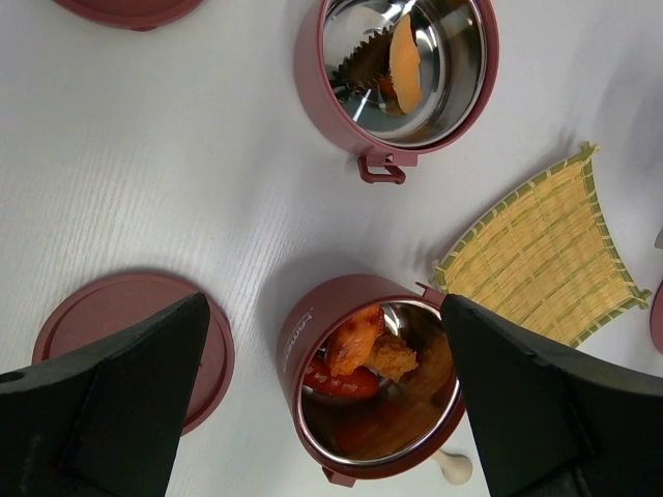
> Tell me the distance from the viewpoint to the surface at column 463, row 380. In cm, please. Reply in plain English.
I'd say 13.1 cm.
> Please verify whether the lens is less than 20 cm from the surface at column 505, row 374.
Yes.
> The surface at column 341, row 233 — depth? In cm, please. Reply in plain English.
About 36.0 cm from the camera.
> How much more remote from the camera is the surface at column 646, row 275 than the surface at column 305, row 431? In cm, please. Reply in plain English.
I'd say 21.8 cm.
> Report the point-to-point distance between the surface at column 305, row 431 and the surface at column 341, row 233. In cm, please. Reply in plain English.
Close to 16.5 cm.
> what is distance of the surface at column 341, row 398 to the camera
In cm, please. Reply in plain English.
Somewhere near 36.8 cm.
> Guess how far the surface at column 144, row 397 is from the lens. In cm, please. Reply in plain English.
The camera is 9.7 cm from the surface at column 144, row 397.
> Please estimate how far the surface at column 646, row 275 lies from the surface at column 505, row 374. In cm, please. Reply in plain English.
Straight line: 52.8 cm.
